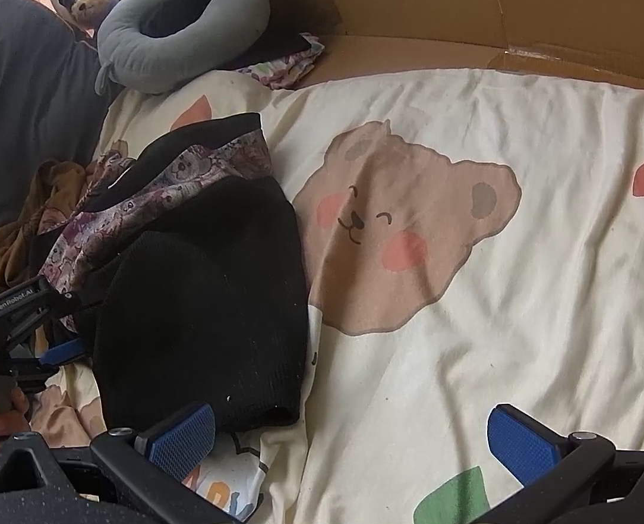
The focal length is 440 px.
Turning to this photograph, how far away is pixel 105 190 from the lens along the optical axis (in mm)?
451

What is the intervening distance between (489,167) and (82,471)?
34.0 centimetres

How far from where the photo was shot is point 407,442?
0.808 feet

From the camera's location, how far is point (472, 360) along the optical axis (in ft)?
0.842

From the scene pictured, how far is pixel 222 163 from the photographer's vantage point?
402 mm

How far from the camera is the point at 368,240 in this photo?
34.9cm

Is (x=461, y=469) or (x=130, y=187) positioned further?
(x=130, y=187)

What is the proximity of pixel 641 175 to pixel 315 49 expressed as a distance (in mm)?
521

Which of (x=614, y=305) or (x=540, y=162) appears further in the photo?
(x=540, y=162)

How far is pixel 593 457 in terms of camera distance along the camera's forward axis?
0.231 ft

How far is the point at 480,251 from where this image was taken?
29.7 centimetres

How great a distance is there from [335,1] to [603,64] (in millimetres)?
420

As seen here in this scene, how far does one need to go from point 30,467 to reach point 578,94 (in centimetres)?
44.1

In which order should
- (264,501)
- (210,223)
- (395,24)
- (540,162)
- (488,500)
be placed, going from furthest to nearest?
(395,24) > (210,223) > (540,162) > (264,501) > (488,500)

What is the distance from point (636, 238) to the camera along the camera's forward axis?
0.790 ft

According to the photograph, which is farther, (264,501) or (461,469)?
(264,501)

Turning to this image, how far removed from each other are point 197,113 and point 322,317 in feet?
1.261

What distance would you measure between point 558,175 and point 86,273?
0.409 m

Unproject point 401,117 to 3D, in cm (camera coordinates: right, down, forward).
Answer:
(7.6, -14.4, 41.7)

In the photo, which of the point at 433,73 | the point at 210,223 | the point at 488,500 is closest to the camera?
the point at 488,500

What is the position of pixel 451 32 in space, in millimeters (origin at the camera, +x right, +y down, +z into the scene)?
(160, -303, 504)

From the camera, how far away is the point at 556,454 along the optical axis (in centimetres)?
8.4

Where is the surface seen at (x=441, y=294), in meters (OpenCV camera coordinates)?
(0.081, 0.021, 0.292)
